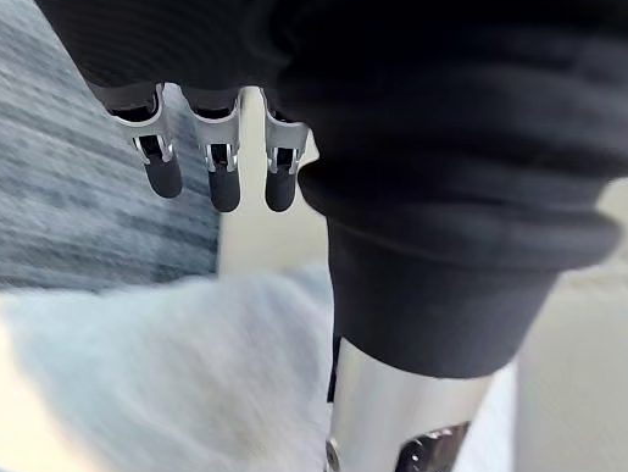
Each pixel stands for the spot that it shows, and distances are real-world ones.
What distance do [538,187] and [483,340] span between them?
2.6 cm

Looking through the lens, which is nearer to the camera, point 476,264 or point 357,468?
point 476,264

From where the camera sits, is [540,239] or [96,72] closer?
[540,239]

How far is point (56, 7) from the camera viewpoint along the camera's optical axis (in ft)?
0.202

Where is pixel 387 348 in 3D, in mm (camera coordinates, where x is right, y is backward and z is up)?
(13, -64, -20)

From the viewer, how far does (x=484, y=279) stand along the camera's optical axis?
0.057 m

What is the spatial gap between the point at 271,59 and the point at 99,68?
1.70 inches

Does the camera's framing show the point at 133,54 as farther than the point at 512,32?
Yes

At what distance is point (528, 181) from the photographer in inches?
2.25

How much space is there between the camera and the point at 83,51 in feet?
0.250

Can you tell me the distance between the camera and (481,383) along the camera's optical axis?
67 millimetres

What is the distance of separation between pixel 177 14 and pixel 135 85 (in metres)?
0.034

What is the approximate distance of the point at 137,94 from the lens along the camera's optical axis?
0.092 m

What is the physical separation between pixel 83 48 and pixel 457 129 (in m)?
0.076

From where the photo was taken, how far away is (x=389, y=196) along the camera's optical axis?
0.043 metres

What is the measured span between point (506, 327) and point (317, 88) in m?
0.053

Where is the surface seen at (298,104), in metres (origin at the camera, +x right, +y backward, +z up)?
(-0.003, -0.058, 0.020)

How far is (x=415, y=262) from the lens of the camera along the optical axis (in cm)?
5.1

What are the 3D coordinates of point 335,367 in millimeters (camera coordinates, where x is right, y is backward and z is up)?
(5, -79, -29)

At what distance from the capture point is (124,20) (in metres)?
0.063
